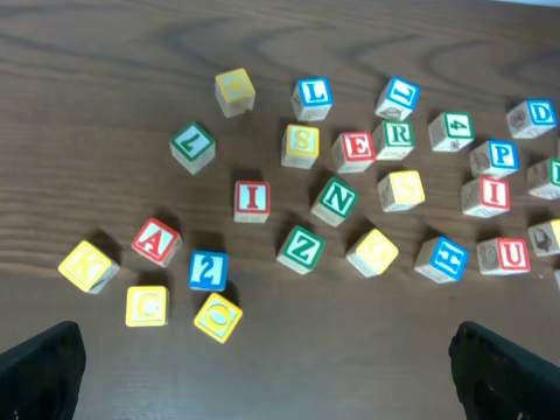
> Depth check: which is nearer the camera, pixel (546,344) or pixel (9,210)?
pixel (9,210)
> From where this photo was taken, how far away is pixel (368,195)? (Unit: cm) Just the number.
38.3
> What is the depth value of pixel (411,58)? (Unit: cm) Just the number.
44.0
